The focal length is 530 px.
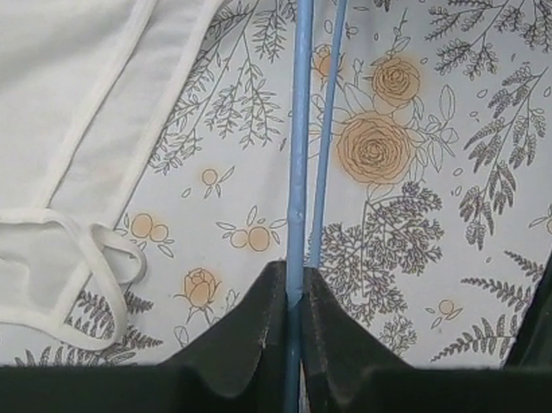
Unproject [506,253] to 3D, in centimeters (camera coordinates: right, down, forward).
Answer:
(12.1, 2.5, 27.1)

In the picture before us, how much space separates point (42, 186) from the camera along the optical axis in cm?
28.2

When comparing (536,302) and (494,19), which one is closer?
(536,302)

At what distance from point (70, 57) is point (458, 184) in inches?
8.79

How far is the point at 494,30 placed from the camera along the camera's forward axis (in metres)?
0.295

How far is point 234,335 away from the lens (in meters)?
0.091

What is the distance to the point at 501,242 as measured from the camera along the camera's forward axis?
272 mm

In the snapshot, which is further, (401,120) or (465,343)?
(401,120)

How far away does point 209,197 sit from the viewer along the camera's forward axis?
0.918 feet

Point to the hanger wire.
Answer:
(299, 88)

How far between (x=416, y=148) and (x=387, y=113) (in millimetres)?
25

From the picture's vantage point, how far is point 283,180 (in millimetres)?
281

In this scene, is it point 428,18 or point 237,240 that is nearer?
point 237,240

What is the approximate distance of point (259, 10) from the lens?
11.81 inches

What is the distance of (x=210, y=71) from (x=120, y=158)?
68 millimetres

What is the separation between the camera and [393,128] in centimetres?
28.5

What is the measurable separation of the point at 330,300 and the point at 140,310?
0.592 feet

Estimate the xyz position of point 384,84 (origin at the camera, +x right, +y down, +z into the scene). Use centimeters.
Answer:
(6.0, -6.8, 29.0)
